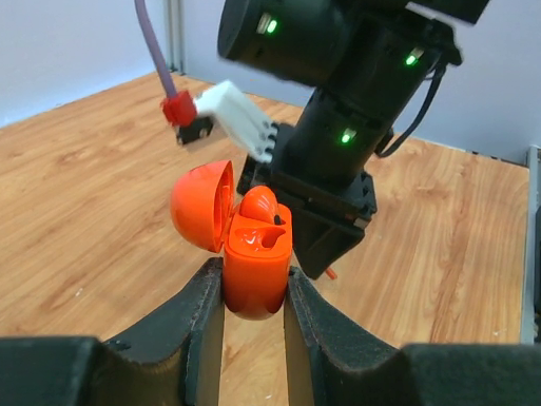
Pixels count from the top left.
Comparing the spot at (341, 165) with the spot at (526, 303), the object at greater depth is the spot at (526, 303).
Taking depth into account, the spot at (80, 346) and the spot at (352, 134) are 241 millimetres apart.
The camera is separated from the spot at (445, 326) by 359 millimetres.
A string stretched from the spot at (522, 99) to the spot at (341, 165) would measure 553 millimetres.
The camera is separated from the spot at (522, 99) by 674 millimetres.
